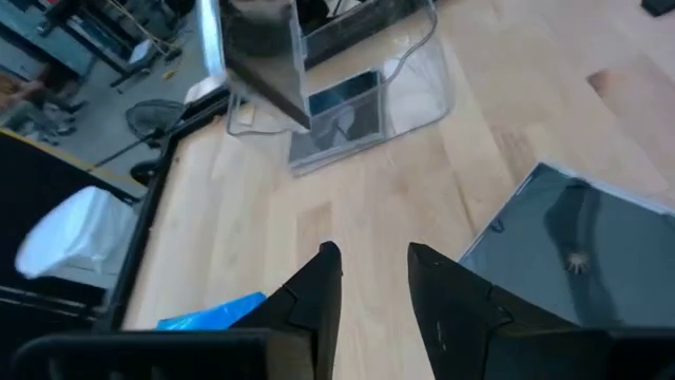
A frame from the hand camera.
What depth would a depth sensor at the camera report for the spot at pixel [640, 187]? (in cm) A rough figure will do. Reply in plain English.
26 cm or so.
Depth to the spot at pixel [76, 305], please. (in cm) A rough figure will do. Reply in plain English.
It's 195 cm away.
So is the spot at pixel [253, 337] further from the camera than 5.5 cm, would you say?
No.
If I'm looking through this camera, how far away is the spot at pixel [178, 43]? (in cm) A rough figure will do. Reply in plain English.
I'd estimate 408 cm.
